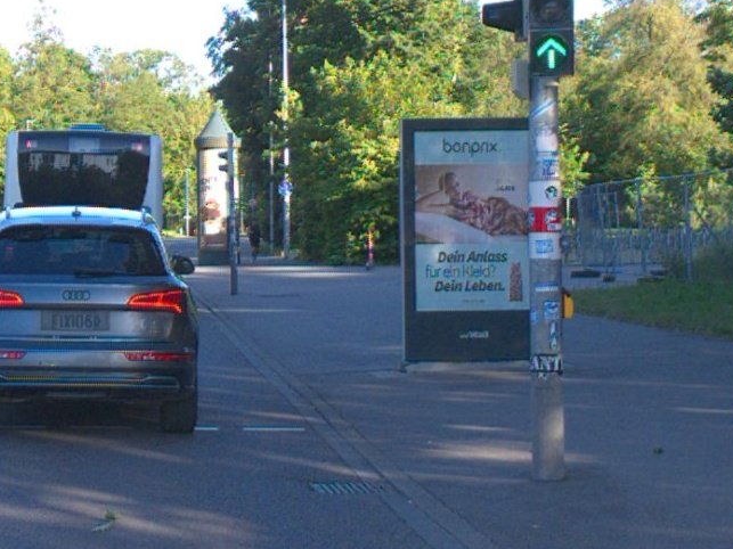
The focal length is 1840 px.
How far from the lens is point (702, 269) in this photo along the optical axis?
3295 cm

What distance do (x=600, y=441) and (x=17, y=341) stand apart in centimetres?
409

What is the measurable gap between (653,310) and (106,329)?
14.6 m

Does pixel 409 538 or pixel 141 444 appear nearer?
pixel 409 538

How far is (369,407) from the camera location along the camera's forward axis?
1570 centimetres

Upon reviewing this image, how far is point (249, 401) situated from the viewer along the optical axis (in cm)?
1639

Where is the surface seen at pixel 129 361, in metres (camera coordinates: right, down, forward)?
(-1.65, 0.58, 12.73)

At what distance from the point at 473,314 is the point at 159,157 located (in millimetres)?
10803

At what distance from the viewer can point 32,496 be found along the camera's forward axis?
10.5 meters

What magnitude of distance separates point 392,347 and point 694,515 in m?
12.2

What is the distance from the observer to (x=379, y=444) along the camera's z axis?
13413mm

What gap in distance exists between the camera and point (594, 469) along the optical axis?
1168 centimetres

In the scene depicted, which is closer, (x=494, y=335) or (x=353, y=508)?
(x=353, y=508)

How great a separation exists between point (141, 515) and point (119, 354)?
2901 millimetres

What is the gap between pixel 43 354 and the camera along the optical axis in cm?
1263

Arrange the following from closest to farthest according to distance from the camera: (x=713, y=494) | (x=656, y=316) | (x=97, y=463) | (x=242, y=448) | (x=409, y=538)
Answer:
(x=409, y=538) → (x=713, y=494) → (x=97, y=463) → (x=242, y=448) → (x=656, y=316)

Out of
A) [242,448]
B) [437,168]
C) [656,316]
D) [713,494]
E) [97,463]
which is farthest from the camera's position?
[656,316]

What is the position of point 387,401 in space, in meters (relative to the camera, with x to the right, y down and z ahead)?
(0.17, 1.05, 16.06)

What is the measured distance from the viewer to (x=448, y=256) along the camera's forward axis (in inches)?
734

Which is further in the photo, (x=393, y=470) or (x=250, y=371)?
(x=250, y=371)

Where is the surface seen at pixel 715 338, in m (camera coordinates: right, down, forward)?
(3.81, 0.67, 20.93)

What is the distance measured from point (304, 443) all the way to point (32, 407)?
202cm

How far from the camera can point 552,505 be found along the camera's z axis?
10.5m
